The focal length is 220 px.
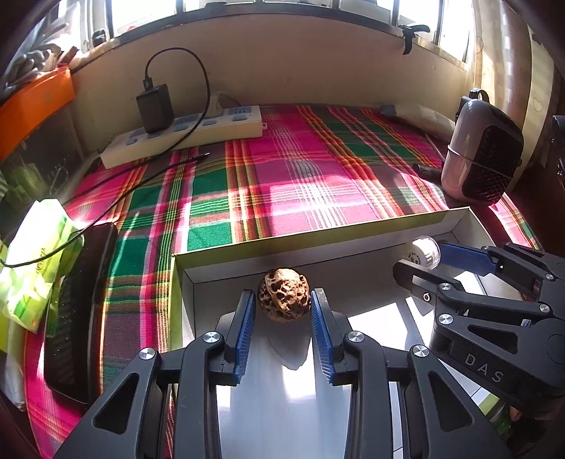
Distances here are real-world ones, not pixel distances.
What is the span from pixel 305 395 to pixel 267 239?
0.09m

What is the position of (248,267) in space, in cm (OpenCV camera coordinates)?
(-2.2, 1.8, 13.7)

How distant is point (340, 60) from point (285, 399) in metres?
0.49

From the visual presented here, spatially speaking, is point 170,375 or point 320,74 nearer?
point 170,375

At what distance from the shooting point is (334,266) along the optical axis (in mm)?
148

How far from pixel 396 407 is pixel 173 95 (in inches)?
19.53

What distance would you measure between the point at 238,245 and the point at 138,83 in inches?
15.48

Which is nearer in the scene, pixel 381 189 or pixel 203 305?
pixel 203 305

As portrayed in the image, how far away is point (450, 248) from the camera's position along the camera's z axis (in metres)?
0.13

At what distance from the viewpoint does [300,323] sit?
0.12m

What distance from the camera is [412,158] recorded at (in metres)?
0.26

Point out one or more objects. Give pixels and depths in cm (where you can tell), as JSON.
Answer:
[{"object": "wrinkled brown walnut", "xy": [283, 298], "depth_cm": 11.0}, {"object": "white power strip", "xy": [203, 135], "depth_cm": 25.0}, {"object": "shallow white box", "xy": [318, 254], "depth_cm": 14.3}, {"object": "green packet", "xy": [35, 268]}, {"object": "jar", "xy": [426, 252], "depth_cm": 12.6}]

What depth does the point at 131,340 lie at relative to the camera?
11.1 cm

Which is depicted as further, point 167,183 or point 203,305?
point 167,183

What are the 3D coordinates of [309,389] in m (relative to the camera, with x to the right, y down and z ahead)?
(0.015, 0.083, 0.100)

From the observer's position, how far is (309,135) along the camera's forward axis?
0.28m

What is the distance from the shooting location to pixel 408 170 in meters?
0.24

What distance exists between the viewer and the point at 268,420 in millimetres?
88
